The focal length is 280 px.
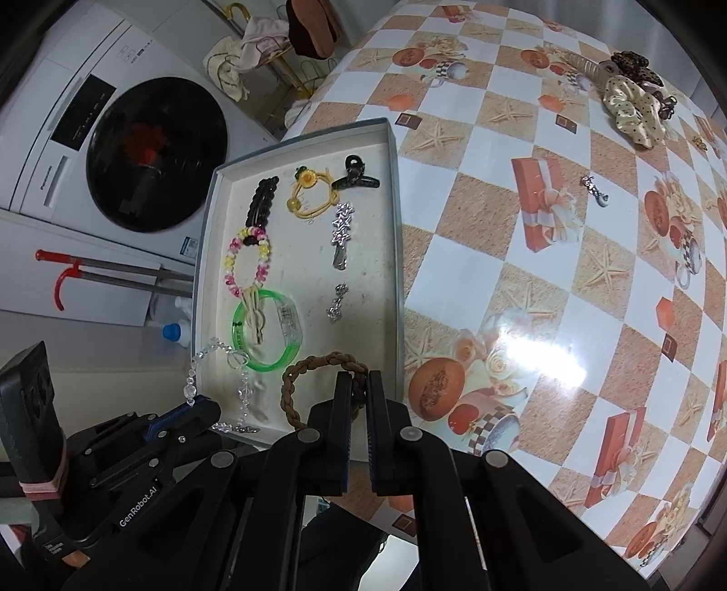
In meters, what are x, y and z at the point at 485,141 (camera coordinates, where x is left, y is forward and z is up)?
(-0.125, 0.213, 0.163)

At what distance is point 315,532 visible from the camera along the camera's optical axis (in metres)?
0.317

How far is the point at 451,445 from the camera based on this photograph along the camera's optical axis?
7.84 inches

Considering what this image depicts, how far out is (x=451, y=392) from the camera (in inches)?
8.07

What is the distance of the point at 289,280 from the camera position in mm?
256

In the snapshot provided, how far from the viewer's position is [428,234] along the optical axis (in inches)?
8.82

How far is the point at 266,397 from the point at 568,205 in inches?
13.31

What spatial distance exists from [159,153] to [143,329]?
0.589 meters

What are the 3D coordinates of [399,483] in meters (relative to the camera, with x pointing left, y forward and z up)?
(-0.012, 0.065, -0.048)

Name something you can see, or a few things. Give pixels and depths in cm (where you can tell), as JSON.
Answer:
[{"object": "cream dotted scrunchie", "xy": [636, 113]}, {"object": "green bangle", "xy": [241, 350]}, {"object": "washing machine", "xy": [136, 150]}, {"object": "brown braided hair tie", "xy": [318, 368]}, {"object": "shallow grey box", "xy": [395, 218], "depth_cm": 21.0}, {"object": "small silver earring", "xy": [595, 188]}]

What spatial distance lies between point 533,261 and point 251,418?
30.3 cm

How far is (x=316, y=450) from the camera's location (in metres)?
0.073

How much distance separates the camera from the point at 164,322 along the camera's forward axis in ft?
2.812

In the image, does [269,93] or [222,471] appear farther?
[269,93]

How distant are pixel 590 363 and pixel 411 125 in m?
0.280

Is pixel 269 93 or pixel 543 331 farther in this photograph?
pixel 269 93

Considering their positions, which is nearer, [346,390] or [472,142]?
[346,390]

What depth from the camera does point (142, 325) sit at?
782 mm
